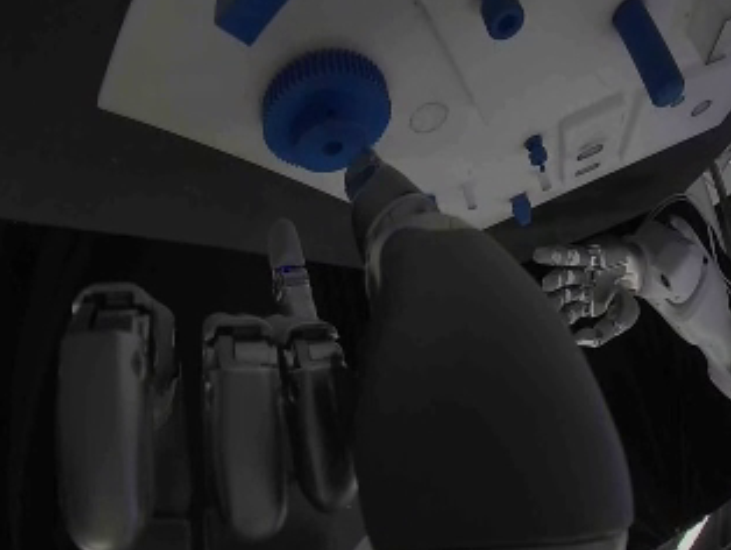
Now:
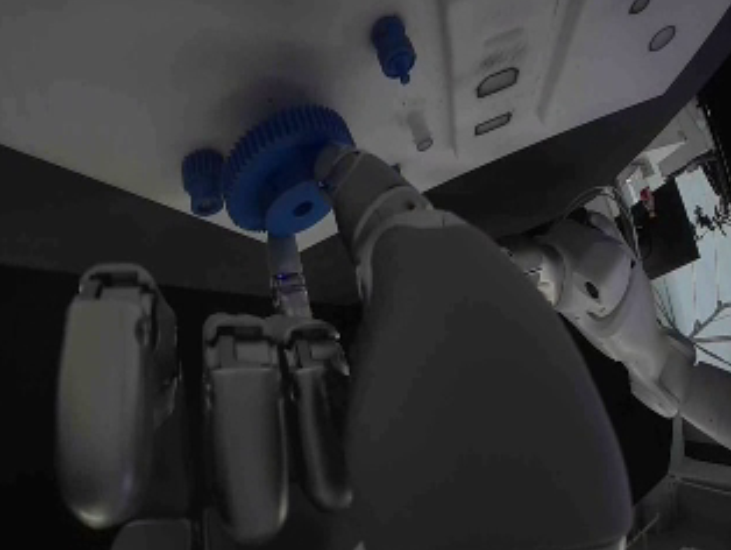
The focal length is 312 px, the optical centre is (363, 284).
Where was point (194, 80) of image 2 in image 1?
[437, 166]
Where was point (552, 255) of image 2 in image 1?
[636, 251]
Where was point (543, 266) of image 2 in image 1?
[628, 260]
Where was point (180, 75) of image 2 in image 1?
[432, 165]
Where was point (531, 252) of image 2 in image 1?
[619, 249]
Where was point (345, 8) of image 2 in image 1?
[514, 135]
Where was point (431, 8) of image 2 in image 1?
[554, 128]
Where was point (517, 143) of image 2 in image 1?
[605, 172]
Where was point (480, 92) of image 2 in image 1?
[579, 158]
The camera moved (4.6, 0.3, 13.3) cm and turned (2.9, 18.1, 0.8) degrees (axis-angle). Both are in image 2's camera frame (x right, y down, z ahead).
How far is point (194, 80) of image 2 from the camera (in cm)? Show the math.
Same point in image 1: (437, 166)
Lens distortion: too large to triangulate
Depth ≈ 9.8 cm
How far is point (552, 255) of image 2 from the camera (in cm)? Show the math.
Same point in image 1: (636, 251)
Lens distortion: too large to triangulate
Depth ≈ 30.4 cm
